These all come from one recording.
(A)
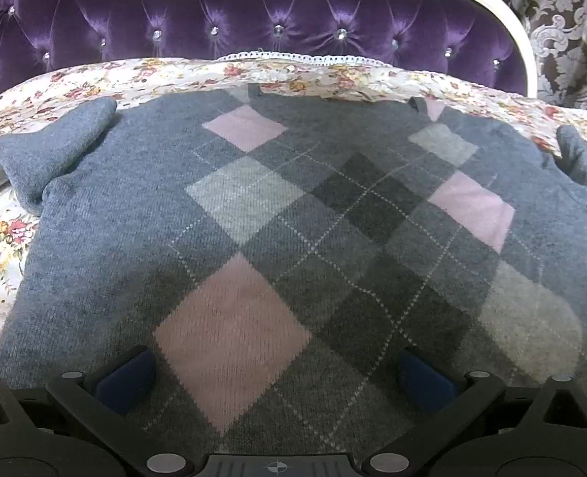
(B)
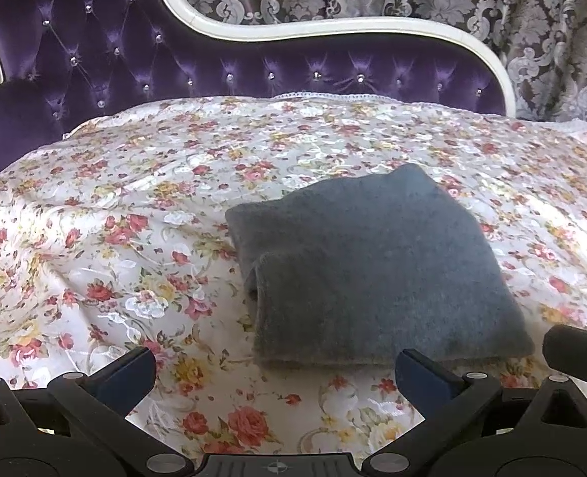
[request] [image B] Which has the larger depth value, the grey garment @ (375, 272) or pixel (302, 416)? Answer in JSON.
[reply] {"value": "grey garment @ (375, 272)"}
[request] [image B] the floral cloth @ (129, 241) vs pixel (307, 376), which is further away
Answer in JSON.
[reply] {"value": "floral cloth @ (129, 241)"}
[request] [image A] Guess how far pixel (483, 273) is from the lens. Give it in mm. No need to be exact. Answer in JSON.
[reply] {"value_mm": 167}
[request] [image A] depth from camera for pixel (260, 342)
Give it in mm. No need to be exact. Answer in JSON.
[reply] {"value_mm": 130}
